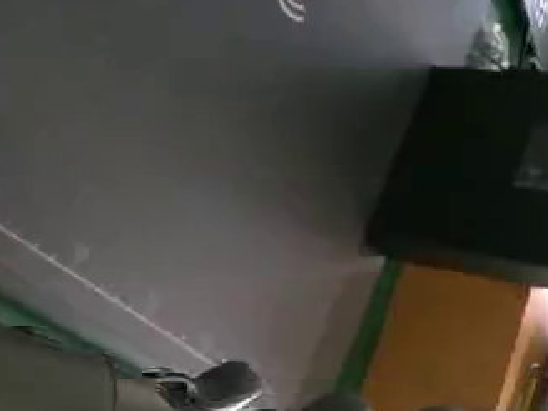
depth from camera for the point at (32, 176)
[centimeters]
Estimated at 29.4 centimeters.
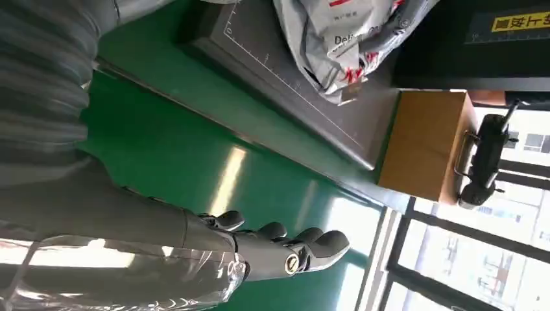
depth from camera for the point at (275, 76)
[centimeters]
Estimated at 28.5 centimeters.
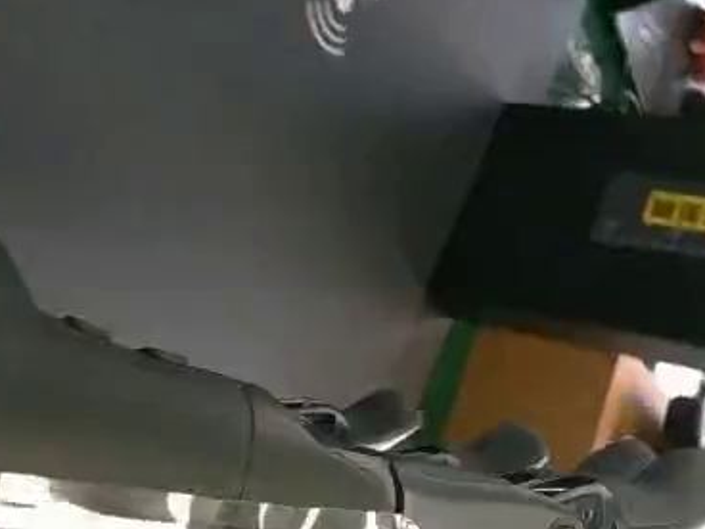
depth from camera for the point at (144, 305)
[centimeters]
Estimated at 35.9 centimeters.
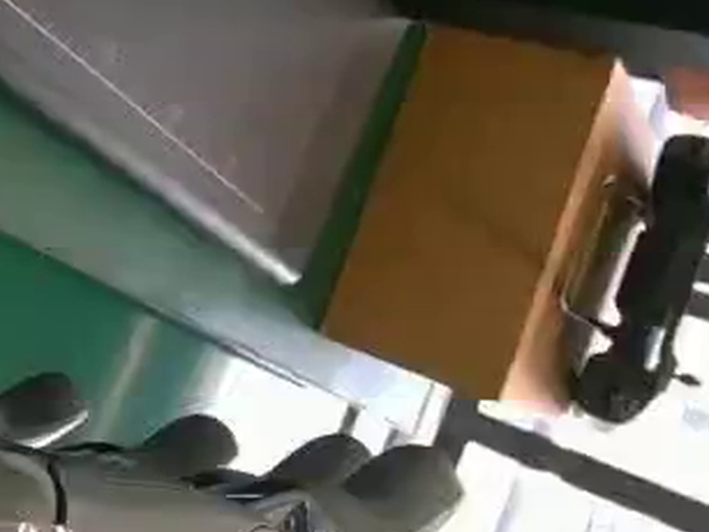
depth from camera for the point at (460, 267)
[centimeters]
Estimated at 61.9 centimeters.
